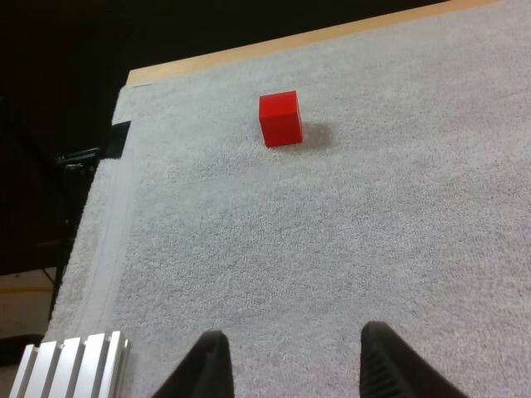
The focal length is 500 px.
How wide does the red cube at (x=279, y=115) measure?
4.0 cm

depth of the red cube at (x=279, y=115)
49.8 cm

